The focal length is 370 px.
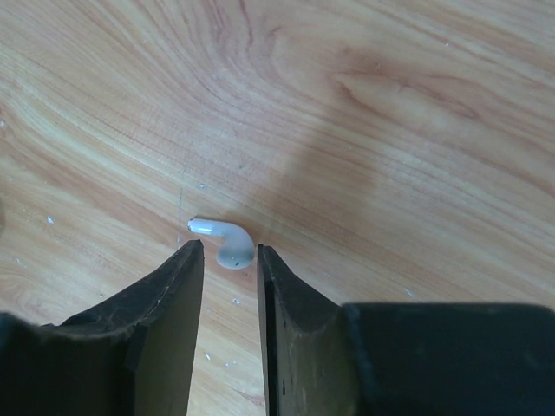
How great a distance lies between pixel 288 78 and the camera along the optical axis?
134 millimetres

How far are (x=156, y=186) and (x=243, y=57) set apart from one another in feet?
0.218

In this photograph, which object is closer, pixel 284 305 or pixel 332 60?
pixel 284 305

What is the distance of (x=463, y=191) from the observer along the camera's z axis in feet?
0.447

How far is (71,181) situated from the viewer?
0.168 m

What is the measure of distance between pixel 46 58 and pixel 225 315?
14.0 centimetres

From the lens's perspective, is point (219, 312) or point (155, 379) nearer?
point (155, 379)

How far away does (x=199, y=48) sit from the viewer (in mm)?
136

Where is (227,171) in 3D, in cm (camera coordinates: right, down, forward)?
(-2.1, -1.5, 15.1)

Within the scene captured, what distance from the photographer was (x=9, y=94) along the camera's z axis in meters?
0.159

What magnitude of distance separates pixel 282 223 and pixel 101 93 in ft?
0.308

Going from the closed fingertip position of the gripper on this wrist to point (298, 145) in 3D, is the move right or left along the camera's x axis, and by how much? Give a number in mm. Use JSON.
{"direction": "right", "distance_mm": 28}

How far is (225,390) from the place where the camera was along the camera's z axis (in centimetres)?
19.4

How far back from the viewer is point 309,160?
0.143 m

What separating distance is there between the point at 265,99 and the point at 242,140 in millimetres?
18

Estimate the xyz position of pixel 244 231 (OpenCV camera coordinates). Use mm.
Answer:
(-15, 10, 157)

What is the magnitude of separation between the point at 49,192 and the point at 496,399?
0.638ft

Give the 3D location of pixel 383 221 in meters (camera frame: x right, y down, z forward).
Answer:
(0.040, 0.005, 0.146)

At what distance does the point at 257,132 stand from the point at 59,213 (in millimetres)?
112

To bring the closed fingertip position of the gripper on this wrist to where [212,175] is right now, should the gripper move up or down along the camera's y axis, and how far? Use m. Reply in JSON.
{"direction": "up", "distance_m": 0.031}

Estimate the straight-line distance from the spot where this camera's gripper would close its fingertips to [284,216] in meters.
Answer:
0.026

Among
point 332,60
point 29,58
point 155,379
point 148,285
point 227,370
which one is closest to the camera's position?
point 155,379

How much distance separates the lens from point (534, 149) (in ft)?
0.418

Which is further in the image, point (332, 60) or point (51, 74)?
point (51, 74)

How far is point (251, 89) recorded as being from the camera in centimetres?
13.8

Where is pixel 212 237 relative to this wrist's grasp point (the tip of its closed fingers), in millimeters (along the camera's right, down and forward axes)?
(-9, -4, 15)

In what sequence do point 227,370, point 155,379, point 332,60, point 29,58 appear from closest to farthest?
point 155,379, point 332,60, point 29,58, point 227,370
